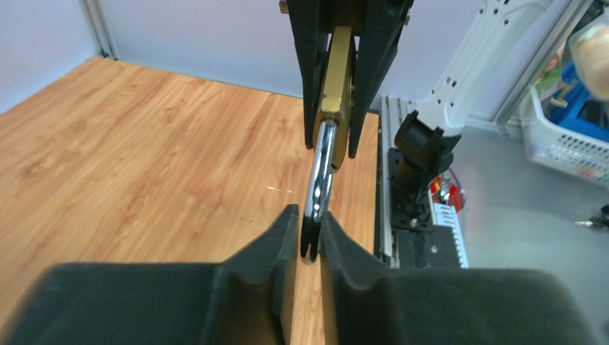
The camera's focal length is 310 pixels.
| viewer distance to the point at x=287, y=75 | 79.8 centimetres |
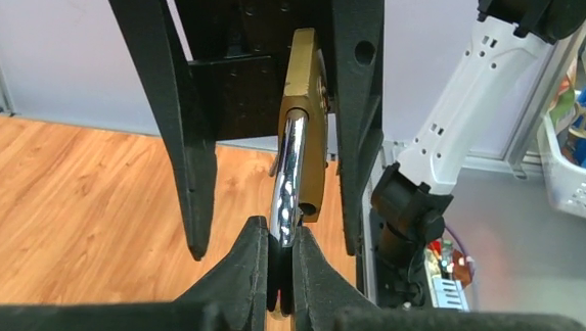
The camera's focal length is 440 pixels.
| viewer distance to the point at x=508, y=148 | 84.0 centimetres |
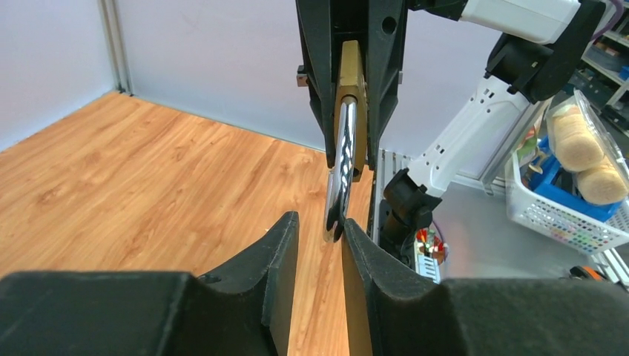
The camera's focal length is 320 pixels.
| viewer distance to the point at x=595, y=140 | 61.8 centimetres |
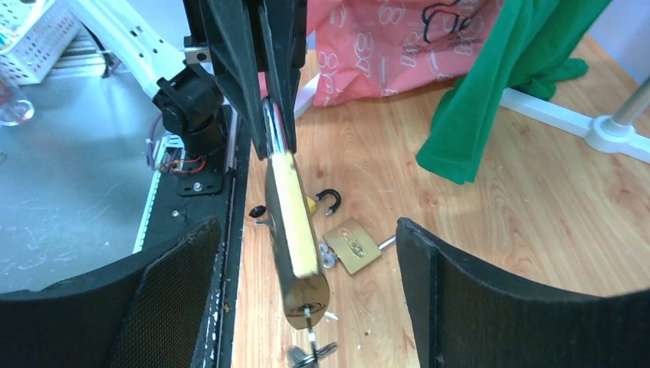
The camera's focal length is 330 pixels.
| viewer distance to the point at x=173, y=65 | 43.6 centimetres |
